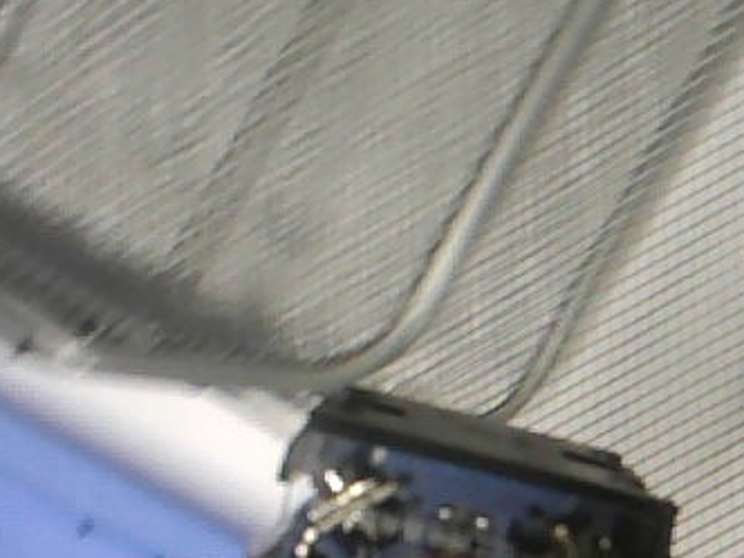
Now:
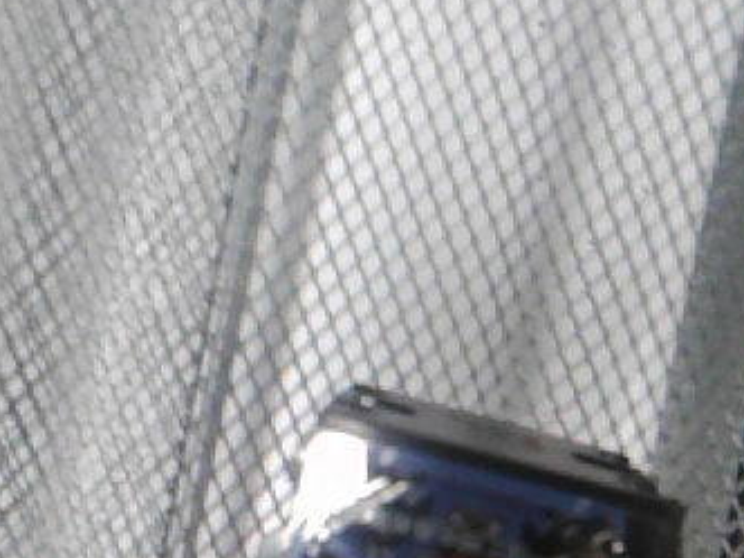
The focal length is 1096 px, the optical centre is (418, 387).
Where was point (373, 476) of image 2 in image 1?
moved
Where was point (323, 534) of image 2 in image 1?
moved
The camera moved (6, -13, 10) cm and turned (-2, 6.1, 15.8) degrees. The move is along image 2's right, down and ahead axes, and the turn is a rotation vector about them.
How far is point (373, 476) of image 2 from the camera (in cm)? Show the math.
Same point in image 1: it moved, so can't triangulate
Depth ≈ 10.3 cm
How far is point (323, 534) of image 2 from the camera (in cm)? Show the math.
Same point in image 1: it moved, so can't triangulate
Depth ≈ 10.3 cm
